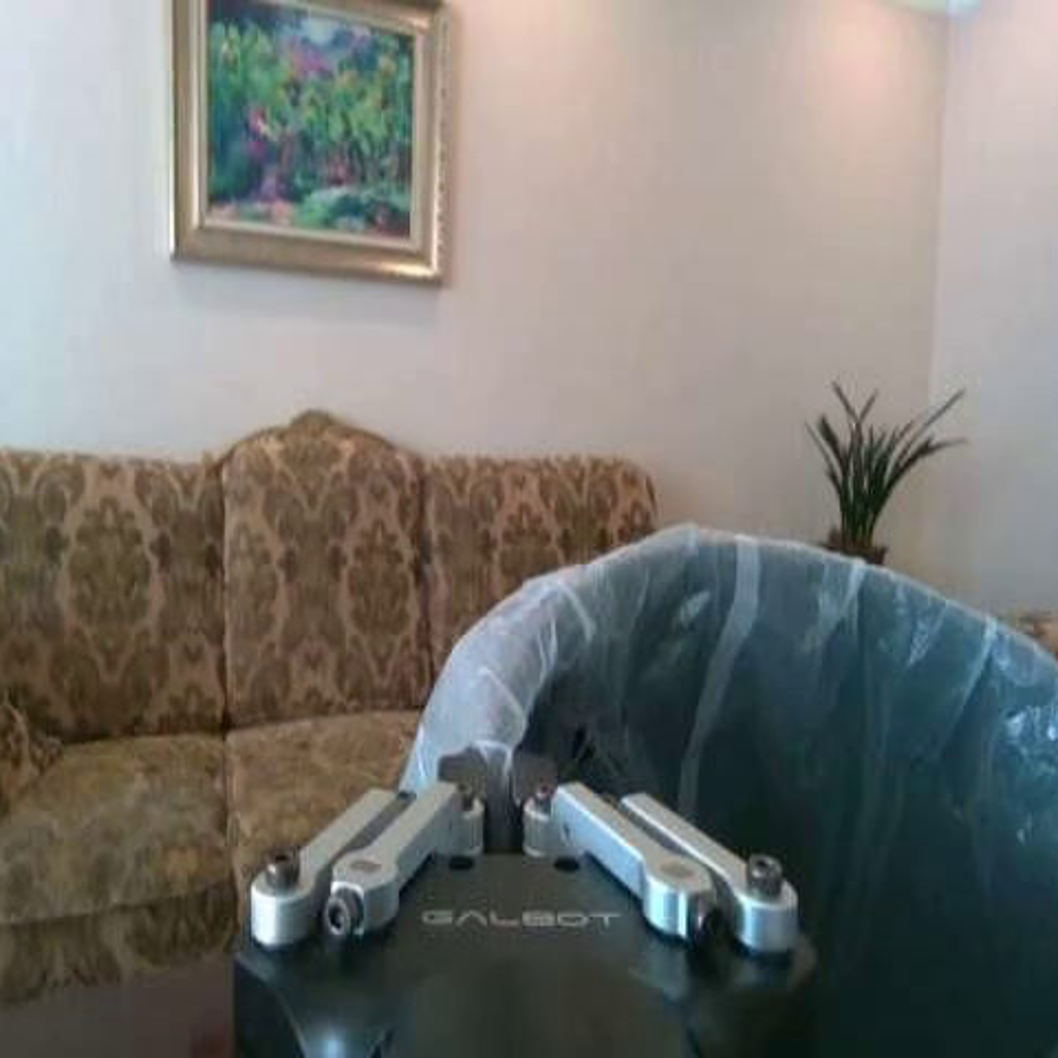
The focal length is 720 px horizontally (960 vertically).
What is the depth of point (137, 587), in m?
1.693
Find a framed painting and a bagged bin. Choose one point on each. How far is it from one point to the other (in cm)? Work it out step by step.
Framed painting: pixel (307, 100), depth ≈ 206.1 cm
Bagged bin: pixel (953, 803), depth ≈ 27.4 cm
Offset across the image ≈ 119.9 cm
Depth offset = 206.1 − 27.4 = 178.7 cm
Straight-line distance = √(offset across the image² + depth offset²) = √(119.9² + 178.7²) = 215.2 cm
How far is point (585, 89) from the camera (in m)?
2.377
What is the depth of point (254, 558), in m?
1.802
